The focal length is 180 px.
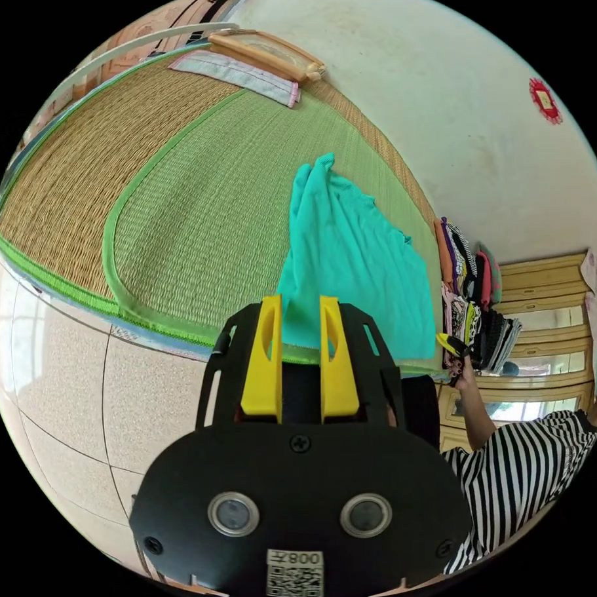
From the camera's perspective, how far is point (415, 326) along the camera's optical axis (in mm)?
665

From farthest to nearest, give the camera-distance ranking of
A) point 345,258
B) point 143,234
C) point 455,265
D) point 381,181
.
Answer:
point 455,265, point 381,181, point 345,258, point 143,234

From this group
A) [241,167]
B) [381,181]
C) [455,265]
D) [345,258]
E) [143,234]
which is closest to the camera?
[143,234]

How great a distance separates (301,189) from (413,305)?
618 millimetres

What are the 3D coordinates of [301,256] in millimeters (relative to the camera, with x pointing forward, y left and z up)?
(337, -6, 78)

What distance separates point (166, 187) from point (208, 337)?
0.249 meters

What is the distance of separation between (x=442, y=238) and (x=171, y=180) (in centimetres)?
165.9

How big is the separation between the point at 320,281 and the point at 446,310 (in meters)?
1.268

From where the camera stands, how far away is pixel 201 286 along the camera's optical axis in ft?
0.821

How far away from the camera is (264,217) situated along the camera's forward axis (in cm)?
33.0

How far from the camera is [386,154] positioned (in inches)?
31.48

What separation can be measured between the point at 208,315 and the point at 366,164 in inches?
32.23

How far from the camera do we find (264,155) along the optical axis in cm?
34.1

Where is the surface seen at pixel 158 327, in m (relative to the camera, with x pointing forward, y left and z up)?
(0.210, 0.193, -0.039)

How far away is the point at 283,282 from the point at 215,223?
155 millimetres

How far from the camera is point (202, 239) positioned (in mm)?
258

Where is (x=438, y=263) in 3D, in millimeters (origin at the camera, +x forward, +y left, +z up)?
(1125, -1038, 270)

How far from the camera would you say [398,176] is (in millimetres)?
855

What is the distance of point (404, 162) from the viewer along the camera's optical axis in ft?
3.265

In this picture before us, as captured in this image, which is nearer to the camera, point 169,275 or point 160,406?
point 169,275

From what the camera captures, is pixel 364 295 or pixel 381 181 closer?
pixel 364 295

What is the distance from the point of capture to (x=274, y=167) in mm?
355

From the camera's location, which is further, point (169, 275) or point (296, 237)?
point (296, 237)
